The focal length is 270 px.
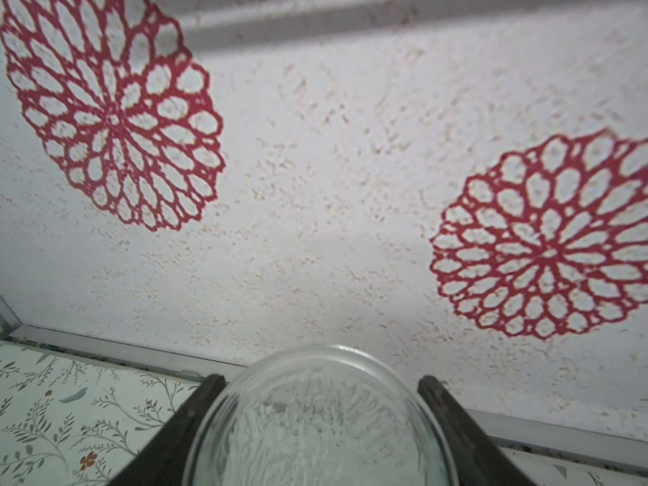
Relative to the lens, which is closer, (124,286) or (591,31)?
(591,31)

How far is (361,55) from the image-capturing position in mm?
175

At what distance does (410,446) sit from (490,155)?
7.09 inches

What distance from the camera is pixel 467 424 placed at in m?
0.067

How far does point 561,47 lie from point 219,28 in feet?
0.694

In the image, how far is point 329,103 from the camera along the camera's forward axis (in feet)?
0.633

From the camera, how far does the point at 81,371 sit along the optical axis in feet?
1.157

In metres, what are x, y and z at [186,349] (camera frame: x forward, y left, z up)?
(0.383, 0.194, -0.139)

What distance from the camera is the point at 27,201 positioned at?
0.313 metres

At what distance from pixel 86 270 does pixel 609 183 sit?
533 mm

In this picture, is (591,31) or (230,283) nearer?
(591,31)

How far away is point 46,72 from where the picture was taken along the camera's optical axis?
22.9 centimetres

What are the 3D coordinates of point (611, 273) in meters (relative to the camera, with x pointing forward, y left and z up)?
(0.208, -0.218, -0.021)

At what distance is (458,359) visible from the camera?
0.284m

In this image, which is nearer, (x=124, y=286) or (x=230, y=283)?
(x=230, y=283)

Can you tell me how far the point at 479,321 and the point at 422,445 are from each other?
22.5cm

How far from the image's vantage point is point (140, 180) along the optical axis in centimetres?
26.3
